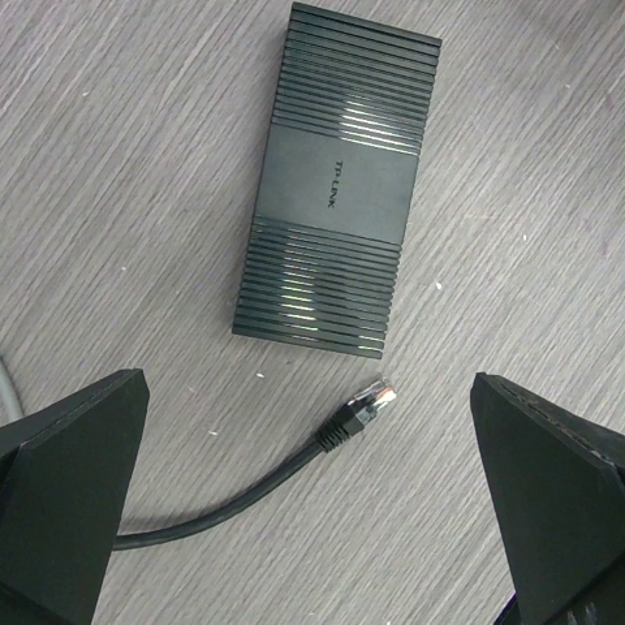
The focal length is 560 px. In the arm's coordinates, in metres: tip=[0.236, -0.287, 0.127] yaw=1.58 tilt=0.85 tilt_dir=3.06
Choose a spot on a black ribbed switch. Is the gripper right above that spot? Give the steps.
Black ribbed switch: pixel (353, 91)
Going straight down, the gripper lands at: (283, 346)
Offset right in the picture: about 0.028 m
Offset up in the picture: about 0.109 m
Picture right, in the arm's axes = (cos(yaw), sin(yaw)) = (cos(1.58), sin(1.58)) = (-0.009, 1.000)
Picture up, in the arm's axes = (-sin(yaw), cos(yaw)) = (-1.000, -0.009)
Move = offset right * picture right + offset up * picture up = 0.028 * (-0.009, 1.000) + 0.109 * (-1.000, -0.009) = (-0.109, 0.027) m
Target = tip + move = (0.236, -0.287) + (-0.109, 0.027) = (0.127, -0.260) m
Distance to move = sqrt((-0.109)^2 + 0.027^2) = 0.112 m
Lined up (within 0.02 m)? 0.112 >= 0.02, so no
